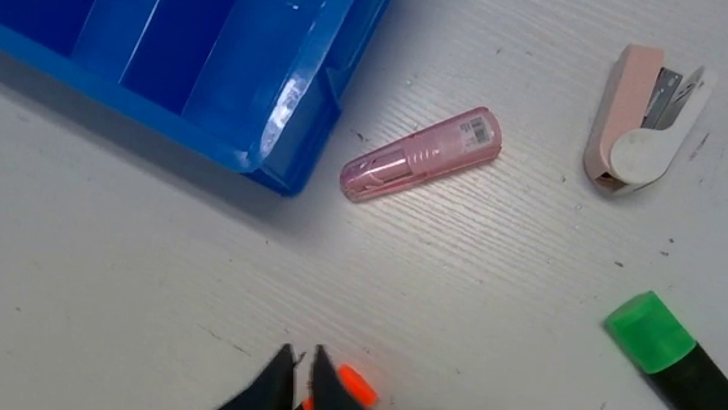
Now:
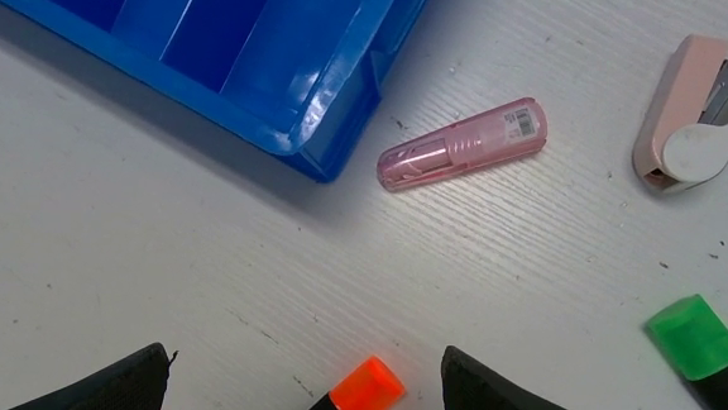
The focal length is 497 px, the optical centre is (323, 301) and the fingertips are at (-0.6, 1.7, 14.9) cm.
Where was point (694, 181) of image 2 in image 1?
[640, 183]
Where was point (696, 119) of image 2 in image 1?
[639, 124]
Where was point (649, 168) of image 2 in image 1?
[599, 172]
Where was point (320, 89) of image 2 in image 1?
[277, 107]
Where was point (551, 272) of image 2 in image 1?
[513, 275]
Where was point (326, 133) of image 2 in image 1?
[287, 148]
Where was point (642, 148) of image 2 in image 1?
[592, 153]
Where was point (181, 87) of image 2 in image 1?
[140, 110]
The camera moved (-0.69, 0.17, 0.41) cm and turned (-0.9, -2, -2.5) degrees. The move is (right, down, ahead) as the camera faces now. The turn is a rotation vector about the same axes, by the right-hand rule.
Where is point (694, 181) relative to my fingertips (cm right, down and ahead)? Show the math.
Match in image 1: (640, 183)
Lens distortion: small
Without the rotation = (640, 183) rotated by (0.9, 2, 2.5) degrees = (671, 187)
Disparity in x = 671 - 694 = -23 px
Pixels from centre = 671 - 323 = 348 px
Depth = (focal length × move right - pixels from centre × move ahead) / disparity = (497 × (-0.69) - 348 × 0.41) / (-23) = (-342.93 - 142.68) / (-23) = -485.61 / (-23) = 21.1 cm
Right of the camera ≈ 16.0 cm
Down from the camera ≈ -5.2 cm
From the fingertips = (right, down, depth) - fingertips = (16.0, -5.2, 21.1) - (-0.6, 1.7, 14.9) = (16.6, -6.9, 6.2) cm
Is that point where the fingertips would close? no
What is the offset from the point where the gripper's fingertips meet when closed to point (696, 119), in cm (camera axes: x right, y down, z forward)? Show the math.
Match in image 1: (639, 124)
Lens distortion: small
Without the rotation = (639, 124) rotated by (0.9, 2, 2.5) degrees = (674, 126)
Disparity in x = 674 - 696 = -22 px
Pixels from centre = 674 - 323 = 351 px
Depth = (focal length × move right - pixels from centre × move ahead) / disparity = (497 × (-0.69) - 351 × 0.41) / (-22) = (-342.93 - 143.91) / (-22) = -486.84 / (-22) = 22.1 cm
Right of the camera ≈ 16.8 cm
Down from the camera ≈ -8.2 cm
From the fingertips = (right, down, depth) - fingertips = (16.8, -8.2, 22.1) - (-0.6, 1.7, 14.9) = (17.4, -9.9, 7.2) cm
Is that point where the fingertips would close? no
